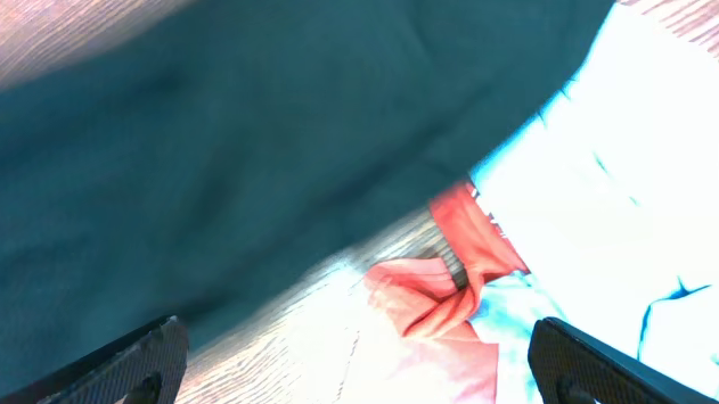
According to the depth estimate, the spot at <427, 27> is 10.4 inches from the camera.
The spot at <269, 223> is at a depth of 11.2 inches.
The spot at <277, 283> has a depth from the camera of 11.4 inches.
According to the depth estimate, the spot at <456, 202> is 10.6 inches from the camera.
